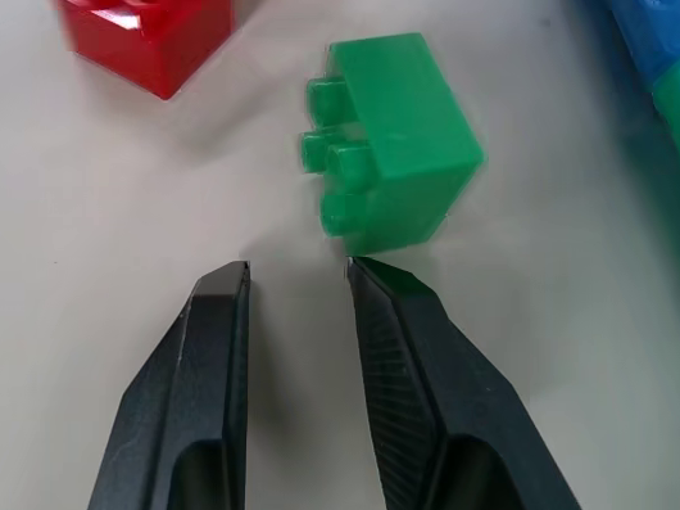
> Tell me if the green block seen at (393, 147) would slide into a 1.4cm opening without touching the sides.
No.
> Along the viewing direction, how far away is the green block seen at (393, 147)? Answer in a sentence.
The depth is 8.7cm.
> Find the depth of the red block seen at (145, 4). Answer in a sentence.
That's 10.6cm.
